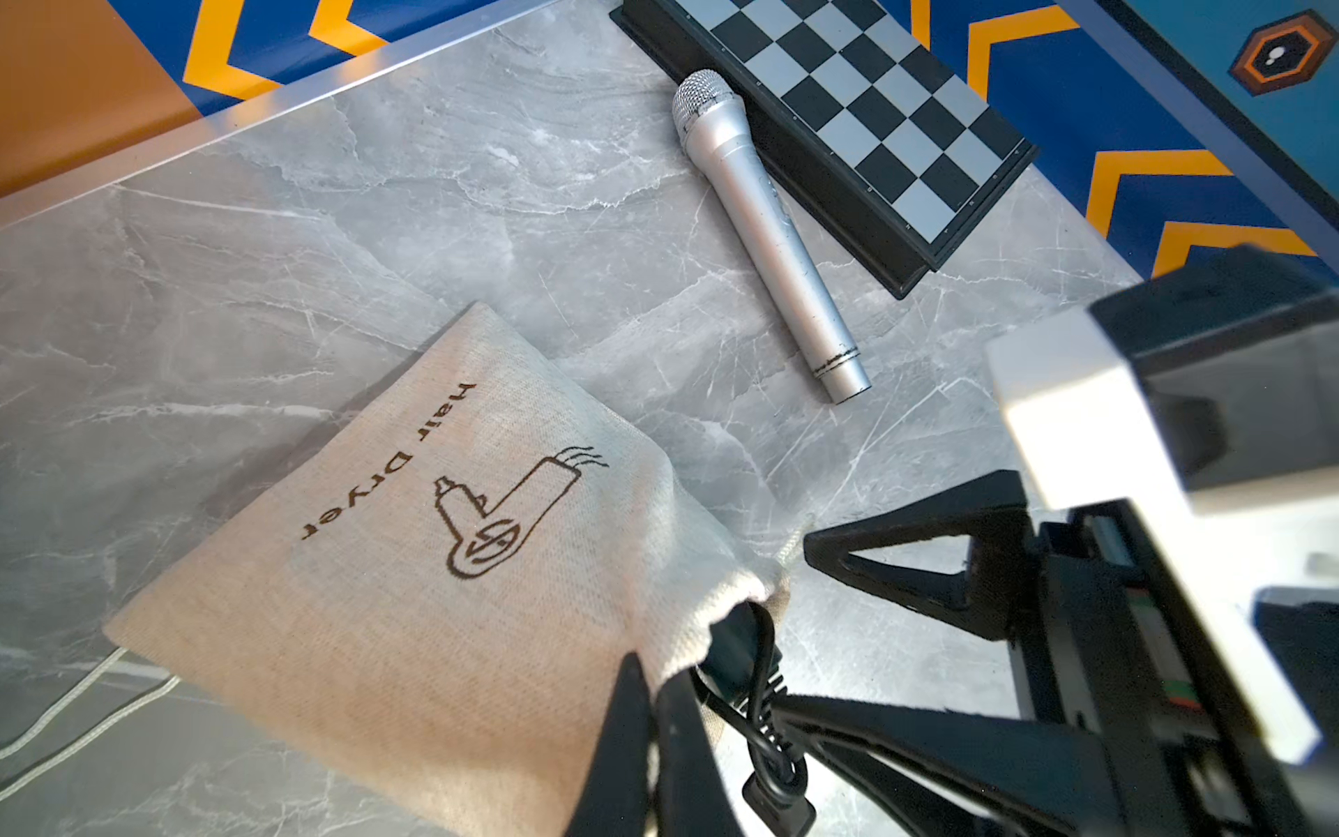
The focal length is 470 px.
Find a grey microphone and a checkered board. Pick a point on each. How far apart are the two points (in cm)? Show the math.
Grey microphone: at (713, 134), depth ~ 31.5 cm
Checkered board: at (881, 100), depth ~ 35.0 cm
Difference in the image plane ~ 13.7 cm
Depth difference = 35.0 - 31.5 = 3.5 cm
Distance = sqrt(difference in the image plane**2 + depth difference**2) = sqrt(13.7**2 + 3.5**2) = 14.1 cm
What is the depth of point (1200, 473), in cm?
8.4
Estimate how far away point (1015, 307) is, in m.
0.367
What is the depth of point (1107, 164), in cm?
43.1
